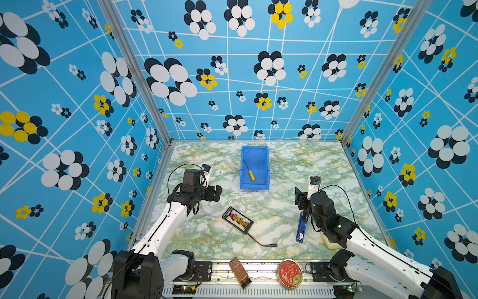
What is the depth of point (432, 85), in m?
0.68
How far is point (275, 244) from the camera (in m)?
0.82
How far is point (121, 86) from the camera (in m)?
0.81
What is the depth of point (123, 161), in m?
0.83
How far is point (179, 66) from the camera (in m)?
0.89
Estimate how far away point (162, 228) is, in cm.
48.4
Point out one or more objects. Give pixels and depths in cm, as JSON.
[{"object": "yellow handled screwdriver", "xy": [251, 175], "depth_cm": 103.9}, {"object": "blue plastic bin", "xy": [255, 175], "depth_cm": 106.9}, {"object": "brown rectangular box", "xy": [237, 269], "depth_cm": 71.8}]
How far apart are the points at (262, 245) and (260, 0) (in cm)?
100.9
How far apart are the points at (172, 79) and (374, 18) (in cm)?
93.5
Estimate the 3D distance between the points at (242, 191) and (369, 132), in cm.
76.9
